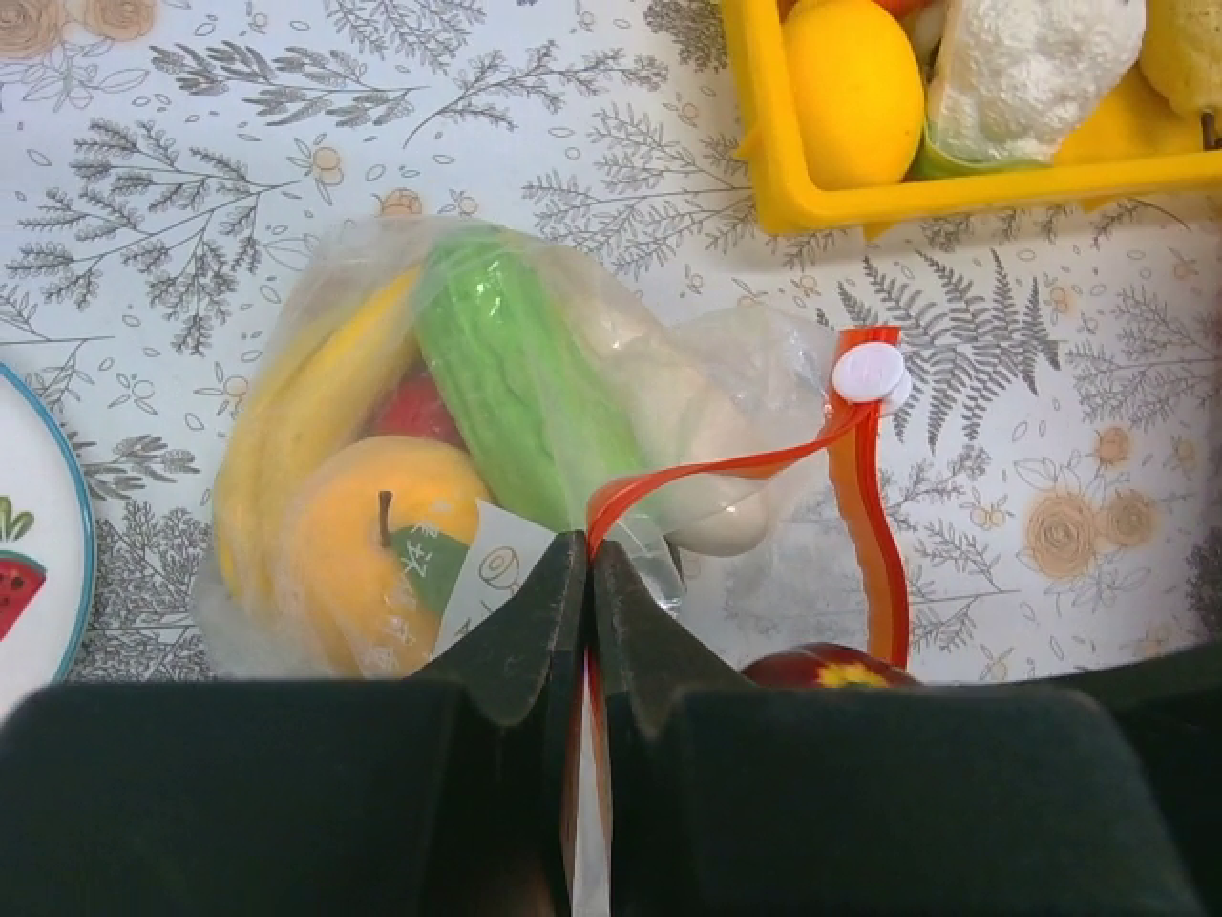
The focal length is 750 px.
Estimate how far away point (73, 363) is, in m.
0.305
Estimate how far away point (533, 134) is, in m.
0.343
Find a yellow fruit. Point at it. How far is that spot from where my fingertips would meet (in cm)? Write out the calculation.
Where the fingertips would meet: pixel (589, 556), depth: about 14.9 cm
Yellow fruit: pixel (854, 71), depth: about 30.2 cm
Ahead = object depth - fingertip depth = 30.2 - 14.9 = 15.3 cm
Right of the fingertips: about 10.7 cm
Down from the fingertips: about -17.8 cm
Distance = sqrt(ahead^2 + right^2 + down^2) = sqrt(15.3^2 + 10.7^2 + (-17.8)^2) = 25.8 cm
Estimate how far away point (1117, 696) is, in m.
0.169
